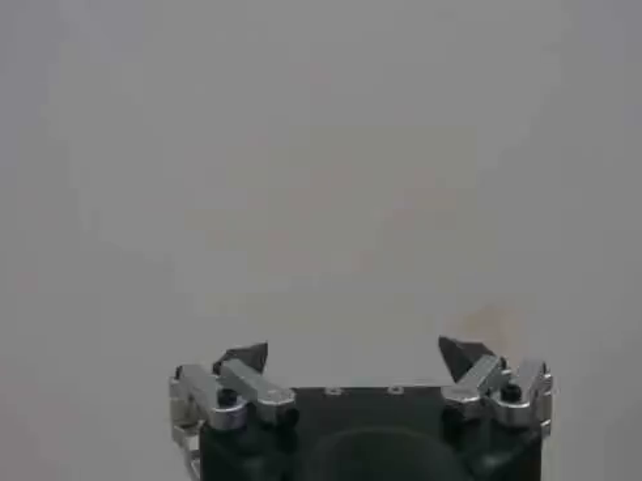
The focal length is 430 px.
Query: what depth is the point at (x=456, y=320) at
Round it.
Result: 23 inches
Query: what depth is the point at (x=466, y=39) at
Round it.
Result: 24 inches
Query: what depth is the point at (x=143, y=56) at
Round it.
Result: 24 inches
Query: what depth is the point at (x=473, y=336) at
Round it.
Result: 23 inches
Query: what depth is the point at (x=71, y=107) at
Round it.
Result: 24 inches
